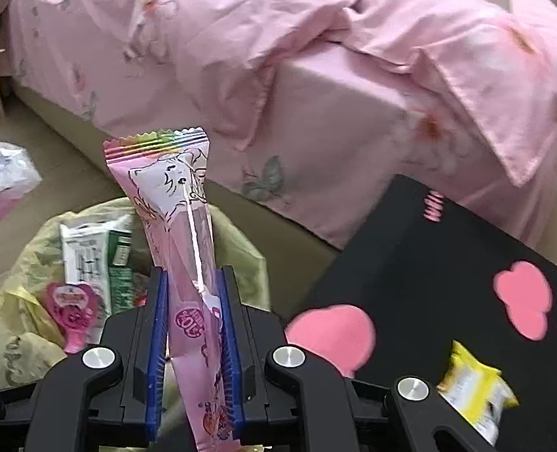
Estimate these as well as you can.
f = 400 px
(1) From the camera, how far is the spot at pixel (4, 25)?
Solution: Roughly 1129 millimetres from the viewpoint.
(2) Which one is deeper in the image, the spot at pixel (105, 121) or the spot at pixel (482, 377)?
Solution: The farther one is the spot at pixel (105, 121).
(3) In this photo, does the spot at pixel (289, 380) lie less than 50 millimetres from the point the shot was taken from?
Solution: No
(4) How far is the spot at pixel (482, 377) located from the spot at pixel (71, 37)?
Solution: About 1092 millimetres apart.
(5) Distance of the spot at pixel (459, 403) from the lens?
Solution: It's about 247 millimetres away.
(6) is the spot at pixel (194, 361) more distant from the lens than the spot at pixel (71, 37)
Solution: No
